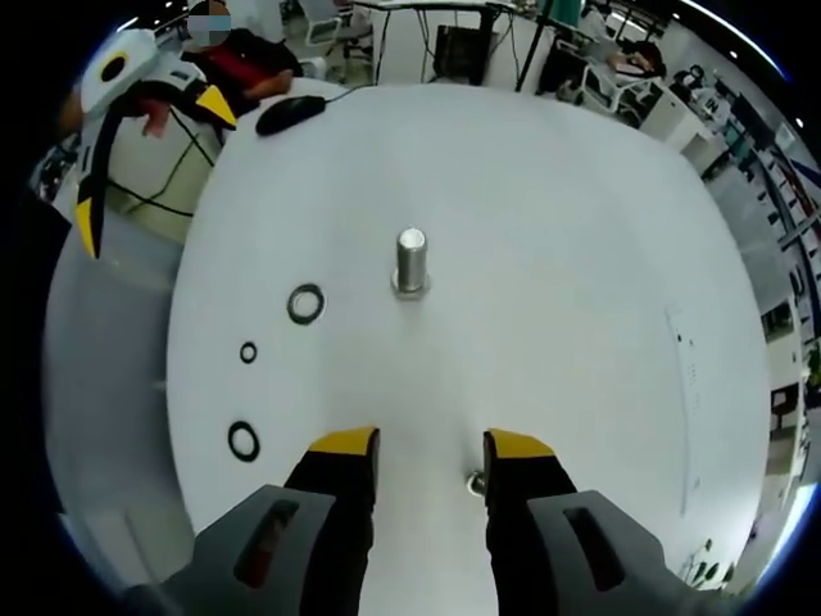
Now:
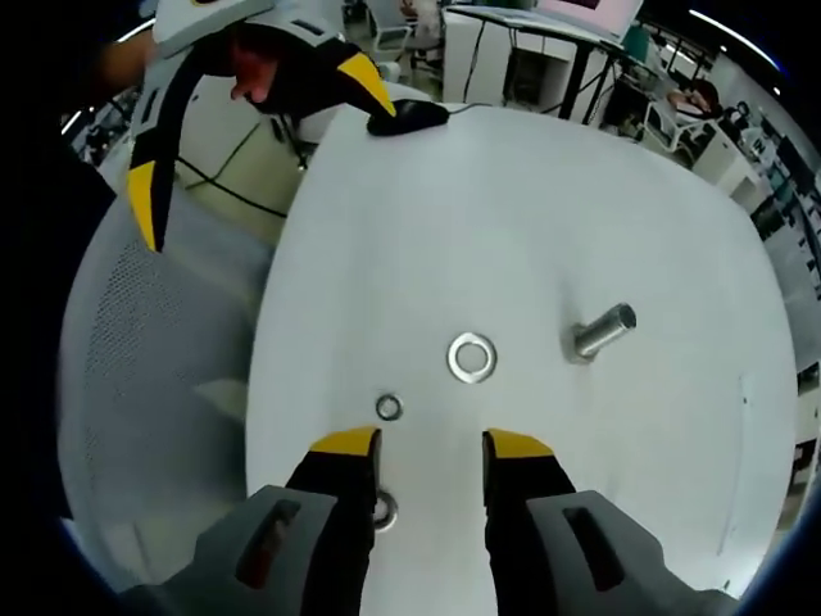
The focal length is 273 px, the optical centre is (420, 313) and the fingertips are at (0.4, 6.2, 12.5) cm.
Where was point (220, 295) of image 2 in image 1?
[146, 296]
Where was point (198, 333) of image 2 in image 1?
[133, 328]
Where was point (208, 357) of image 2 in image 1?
[141, 348]
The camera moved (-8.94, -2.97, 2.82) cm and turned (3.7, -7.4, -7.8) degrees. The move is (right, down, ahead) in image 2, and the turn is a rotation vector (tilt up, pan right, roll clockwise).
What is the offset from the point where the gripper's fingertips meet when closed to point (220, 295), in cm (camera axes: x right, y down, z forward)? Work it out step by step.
Match in image 1: (146, 296)
Lens distortion: too large to triangulate
Depth by eye: about 18.3 cm
Right of the camera: about -16.8 cm
Down from the camera: about -1.5 cm
From the fingertips = (right, down, depth) - fingertips = (-16.8, -1.5, 18.3) - (0.4, 6.2, 12.5) = (-17.2, -7.7, 5.8) cm
Between the fingers? no
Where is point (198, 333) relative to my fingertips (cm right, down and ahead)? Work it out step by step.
Match in image 1: (133, 328)
Lens distortion: too large to triangulate
Depth by eye: about 16.0 cm
Right of the camera: about -17.3 cm
Down from the camera: about 1.5 cm
From the fingertips = (right, down, depth) - fingertips = (-17.3, 1.5, 16.0) - (0.4, 6.2, 12.5) = (-17.7, -4.7, 3.5) cm
Between the fingers? no
